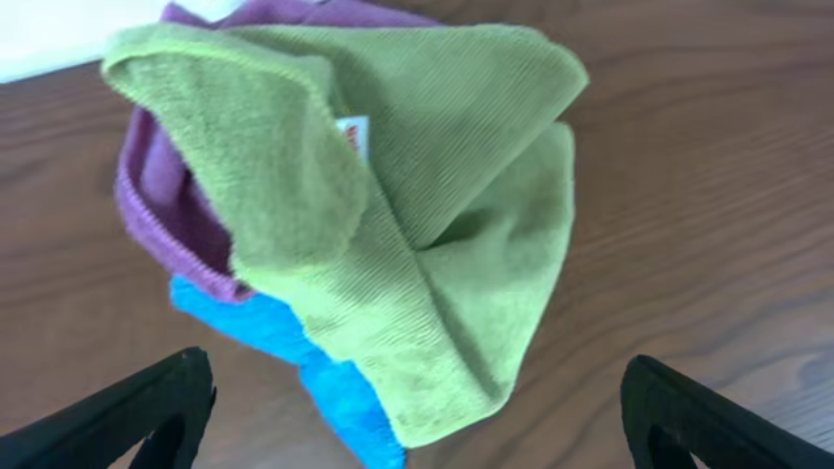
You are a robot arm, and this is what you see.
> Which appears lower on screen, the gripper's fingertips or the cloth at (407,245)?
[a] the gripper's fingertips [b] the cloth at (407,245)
a
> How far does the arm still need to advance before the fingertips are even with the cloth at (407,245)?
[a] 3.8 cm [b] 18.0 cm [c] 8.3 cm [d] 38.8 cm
c
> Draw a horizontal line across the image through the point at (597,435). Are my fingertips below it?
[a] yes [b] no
b
